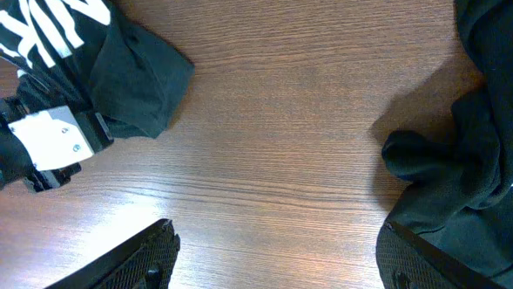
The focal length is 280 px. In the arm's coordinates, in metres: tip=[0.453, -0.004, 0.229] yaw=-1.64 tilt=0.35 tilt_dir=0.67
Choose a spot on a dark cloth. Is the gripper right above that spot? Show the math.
Dark cloth: at (476, 204)
Going straight down, the gripper lands at: (327, 127)
Error right in the image ~ 0.129 m
Error up in the image ~ -0.047 m
Image right, in the arm's axes = (cos(yaw), sin(yaw)) = (cos(-1.64), sin(-1.64)) = (-0.069, -0.998)
Image up, in the arm's axes = (-sin(yaw), cos(yaw)) = (0.998, -0.069)
Move = error right * image right + error up * image up = 0.129 * (-0.069, -0.998) + (-0.047) * (0.998, -0.069) = (-0.056, -0.125) m
New position = tip + move = (0.453, -0.004) + (-0.056, -0.125) = (0.397, -0.129) m
Length of the move = sqrt((-0.056)**2 + (-0.125)**2) = 0.137 m
Lined up (within 0.02 m)? 0.137 >= 0.02, so no
